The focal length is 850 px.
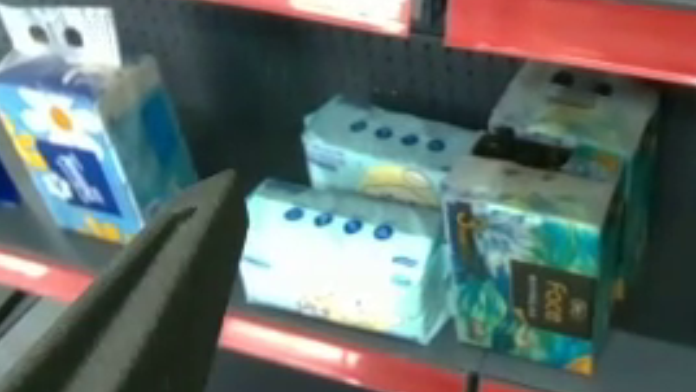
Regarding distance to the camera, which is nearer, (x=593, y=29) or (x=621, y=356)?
(x=593, y=29)

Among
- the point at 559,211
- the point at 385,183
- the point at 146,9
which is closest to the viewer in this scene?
the point at 559,211

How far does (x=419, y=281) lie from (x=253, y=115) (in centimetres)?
37.8

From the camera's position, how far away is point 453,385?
29.89 inches

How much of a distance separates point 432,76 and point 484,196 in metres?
0.262

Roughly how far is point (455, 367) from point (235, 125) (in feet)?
1.441

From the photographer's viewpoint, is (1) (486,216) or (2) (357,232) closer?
(1) (486,216)

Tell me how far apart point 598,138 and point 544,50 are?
22.1 cm

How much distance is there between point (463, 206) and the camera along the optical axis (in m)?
0.668

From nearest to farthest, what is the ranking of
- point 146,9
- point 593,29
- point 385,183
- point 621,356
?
point 593,29 < point 621,356 < point 385,183 < point 146,9

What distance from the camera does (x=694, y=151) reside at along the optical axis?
0.808 metres

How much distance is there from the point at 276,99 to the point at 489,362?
413 mm

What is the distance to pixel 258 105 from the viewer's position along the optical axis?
3.364 ft

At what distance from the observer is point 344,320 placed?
0.798 metres

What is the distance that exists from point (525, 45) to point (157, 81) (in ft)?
1.522

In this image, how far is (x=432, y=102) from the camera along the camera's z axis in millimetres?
908

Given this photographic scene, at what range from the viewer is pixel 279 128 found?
1030 mm

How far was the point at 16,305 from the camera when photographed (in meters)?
1.476

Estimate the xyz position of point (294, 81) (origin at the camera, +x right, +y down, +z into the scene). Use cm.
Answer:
(-5.3, -12.5, 97.9)

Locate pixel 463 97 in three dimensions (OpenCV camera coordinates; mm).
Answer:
(123, -102, 886)

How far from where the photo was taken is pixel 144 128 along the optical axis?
867mm

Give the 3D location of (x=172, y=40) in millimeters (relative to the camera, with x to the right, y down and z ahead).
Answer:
(-189, -174, 1024)
